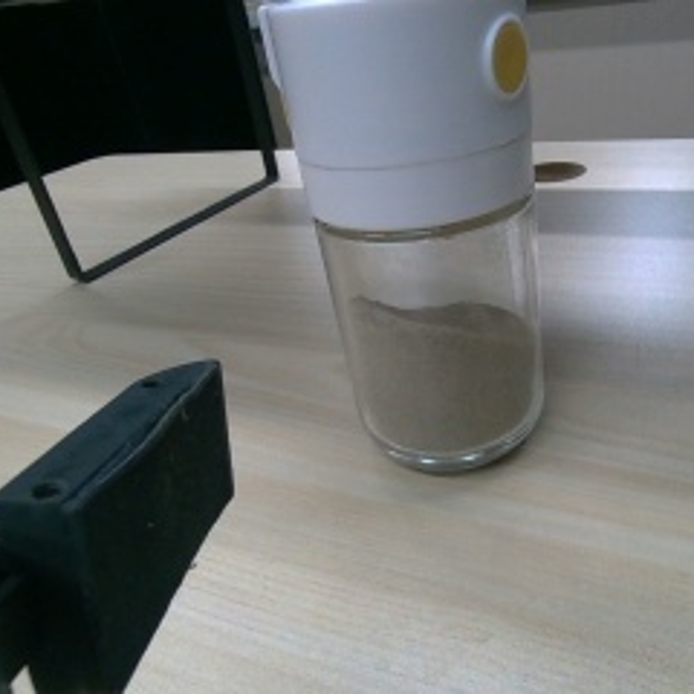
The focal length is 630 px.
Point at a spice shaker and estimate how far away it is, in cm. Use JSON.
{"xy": [397, 70], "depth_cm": 16.0}
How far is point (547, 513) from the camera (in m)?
0.22
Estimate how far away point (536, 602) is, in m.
0.19
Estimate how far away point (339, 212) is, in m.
0.19
